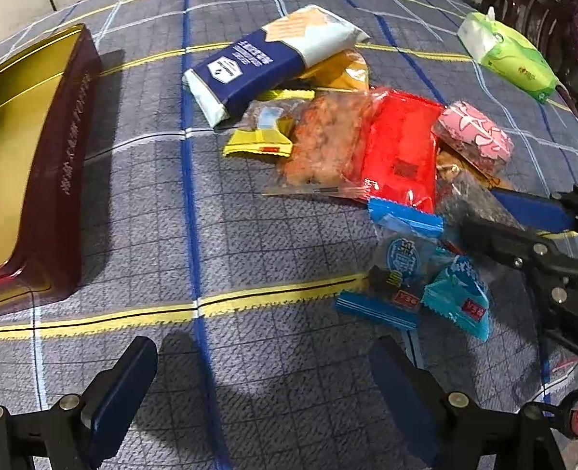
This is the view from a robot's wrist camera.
Prompt: Can you tell how far the blue packets near 411,278 is from the camera in meters? Tell me briefly.
Response: It's about 0.126 metres away.

Prompt: How far are pixel 218,137 and the blue packets near 411,278 from each other in meters? Tell me briefly.
Response: Best guess: 0.135 metres.

Prompt: Say how far pixel 298,261 is from pixel 439,275. (in meters) Tell me briefly.
Response: Just about 0.069 metres.

Prompt: Is pixel 307,122 located more distant from the camera compared to pixel 295,332?
Response: yes

Prompt: How do pixel 439,275 and pixel 298,261 compare, which is closer to the camera? Tell me briefly.
Response: It's pixel 439,275.

Prompt: Say whether pixel 218,137 is located less than 0.25 metres from the camera that shot this.
Response: yes

Prompt: Report the depth value at pixel 153,420. (in meters) Tell me briefly.
Response: It's roughly 0.103 metres from the lens.

Prompt: Is pixel 396,462 more distant from the camera than 0.24 metres?
Response: no

